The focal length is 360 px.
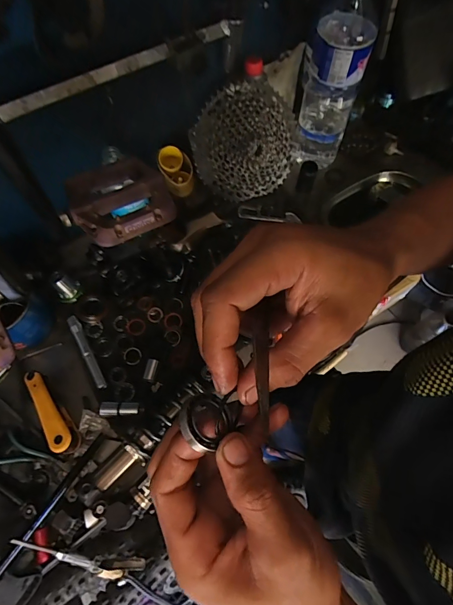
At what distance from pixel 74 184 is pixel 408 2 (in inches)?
27.65

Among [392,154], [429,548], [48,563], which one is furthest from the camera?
[392,154]

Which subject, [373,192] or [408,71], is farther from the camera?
[408,71]

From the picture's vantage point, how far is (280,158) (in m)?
0.669

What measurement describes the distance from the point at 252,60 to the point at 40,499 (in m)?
0.727

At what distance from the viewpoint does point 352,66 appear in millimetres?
545

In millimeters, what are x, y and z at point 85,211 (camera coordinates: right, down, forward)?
(-137, -88, 348)

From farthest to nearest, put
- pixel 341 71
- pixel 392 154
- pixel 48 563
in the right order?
pixel 392 154 → pixel 341 71 → pixel 48 563

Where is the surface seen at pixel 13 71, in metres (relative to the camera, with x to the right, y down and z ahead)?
(-0.243, -0.264, 0.410)

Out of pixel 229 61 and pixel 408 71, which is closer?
pixel 229 61

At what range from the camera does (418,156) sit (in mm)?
727

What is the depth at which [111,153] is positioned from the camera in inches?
21.22

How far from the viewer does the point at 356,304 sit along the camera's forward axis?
0.636 ft

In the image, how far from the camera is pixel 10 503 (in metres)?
0.454

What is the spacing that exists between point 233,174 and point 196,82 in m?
0.156

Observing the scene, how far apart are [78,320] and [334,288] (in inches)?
19.50

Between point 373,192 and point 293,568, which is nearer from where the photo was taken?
point 293,568

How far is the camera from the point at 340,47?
51.3cm

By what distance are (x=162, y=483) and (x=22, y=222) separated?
52.6cm

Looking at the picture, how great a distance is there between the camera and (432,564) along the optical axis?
266mm

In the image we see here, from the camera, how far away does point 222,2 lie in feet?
1.622

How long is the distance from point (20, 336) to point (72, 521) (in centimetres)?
26.1

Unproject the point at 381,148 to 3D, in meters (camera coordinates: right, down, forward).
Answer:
(0.328, -0.326, 0.748)
